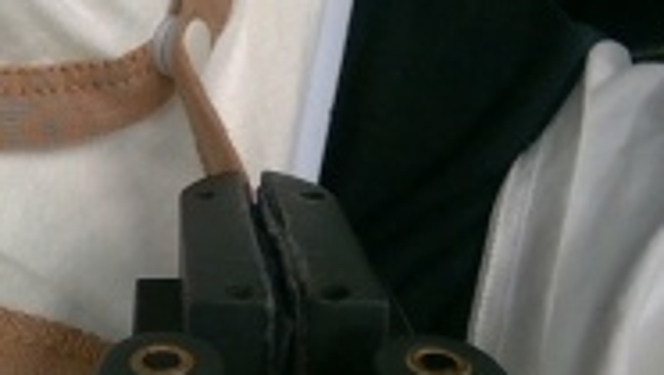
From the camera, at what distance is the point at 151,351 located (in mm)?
72

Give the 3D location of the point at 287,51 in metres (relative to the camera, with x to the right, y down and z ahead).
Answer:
(-0.009, -0.025, 0.147)

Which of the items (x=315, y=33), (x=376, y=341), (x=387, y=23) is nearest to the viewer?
(x=376, y=341)

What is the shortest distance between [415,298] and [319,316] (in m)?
0.150

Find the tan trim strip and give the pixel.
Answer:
(212, 130)

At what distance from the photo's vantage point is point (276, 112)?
14.0cm

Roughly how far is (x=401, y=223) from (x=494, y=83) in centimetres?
6.5

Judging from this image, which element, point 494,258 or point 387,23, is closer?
point 494,258

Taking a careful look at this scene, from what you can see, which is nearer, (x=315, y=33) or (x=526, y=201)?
(x=315, y=33)

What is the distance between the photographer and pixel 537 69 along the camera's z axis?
0.279 metres

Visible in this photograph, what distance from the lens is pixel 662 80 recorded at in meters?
0.293

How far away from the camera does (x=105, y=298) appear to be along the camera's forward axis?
0.108 meters

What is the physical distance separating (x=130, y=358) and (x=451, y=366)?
0.030 metres

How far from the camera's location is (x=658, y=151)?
254mm

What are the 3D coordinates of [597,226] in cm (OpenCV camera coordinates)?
(7.3, 1.1, 23.6)

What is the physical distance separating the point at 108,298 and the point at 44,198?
0.018 meters

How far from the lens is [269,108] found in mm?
139

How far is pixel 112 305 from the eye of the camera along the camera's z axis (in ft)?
0.354
